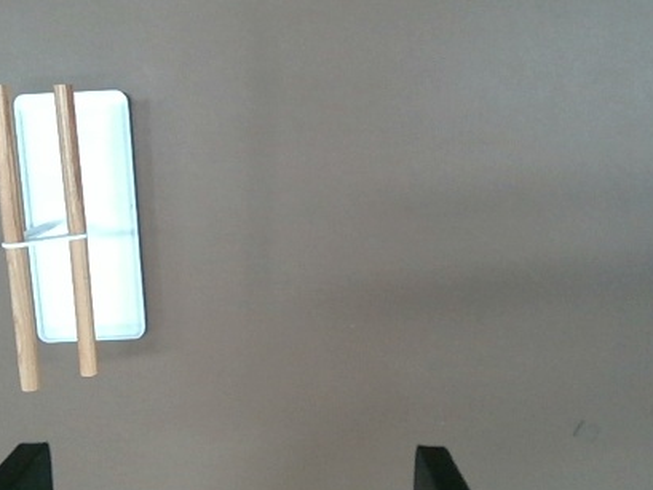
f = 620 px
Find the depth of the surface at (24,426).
around 23.8 inches
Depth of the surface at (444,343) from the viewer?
around 25.2 inches
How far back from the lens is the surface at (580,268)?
around 25.3 inches
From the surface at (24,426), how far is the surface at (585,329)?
around 22.9 inches
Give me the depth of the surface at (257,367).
around 24.5 inches
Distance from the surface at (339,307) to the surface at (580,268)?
around 9.7 inches
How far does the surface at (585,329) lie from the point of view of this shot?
around 25.8 inches
